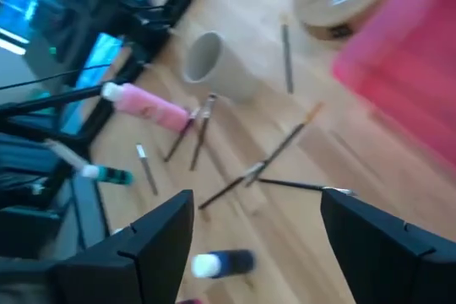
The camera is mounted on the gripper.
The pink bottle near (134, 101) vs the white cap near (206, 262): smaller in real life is the white cap.
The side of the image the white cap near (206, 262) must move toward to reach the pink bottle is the left.
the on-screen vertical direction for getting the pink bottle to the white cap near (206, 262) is down
